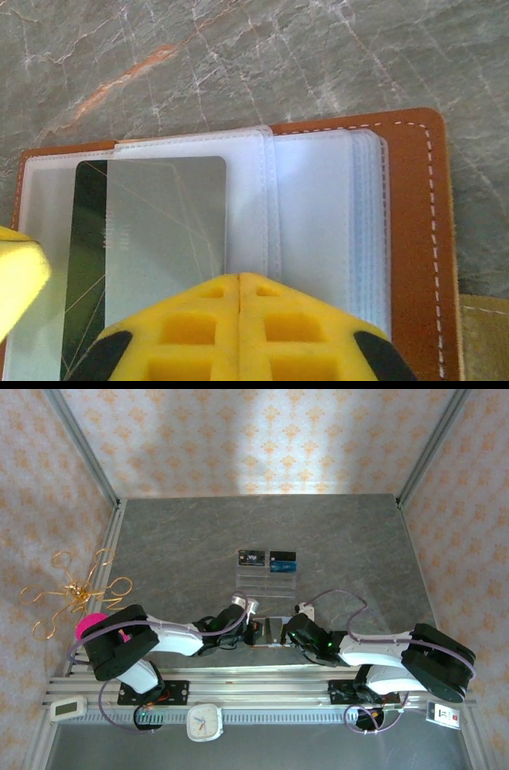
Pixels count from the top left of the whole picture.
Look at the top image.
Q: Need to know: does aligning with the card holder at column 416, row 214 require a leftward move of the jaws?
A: no
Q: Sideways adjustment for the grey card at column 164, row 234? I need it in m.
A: 0.023 metres left, roughly.
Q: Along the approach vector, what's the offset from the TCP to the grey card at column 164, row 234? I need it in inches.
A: Estimated 0.6 inches.
